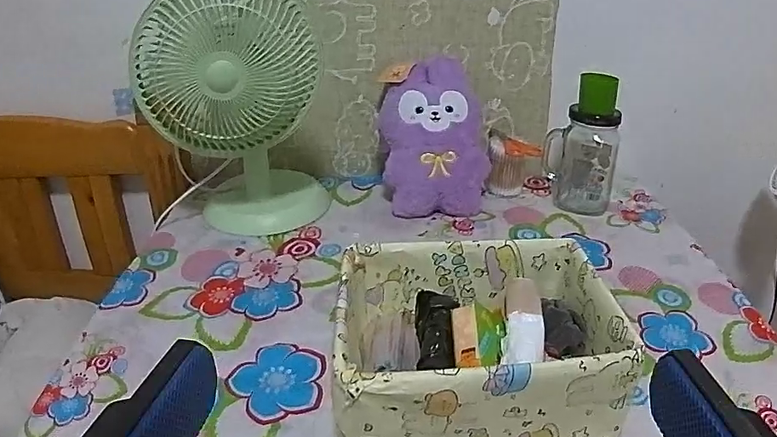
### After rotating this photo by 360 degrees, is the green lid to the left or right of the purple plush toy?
right

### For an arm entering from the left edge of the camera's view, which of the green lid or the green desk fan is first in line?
the green desk fan

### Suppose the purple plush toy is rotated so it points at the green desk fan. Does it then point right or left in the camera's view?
left

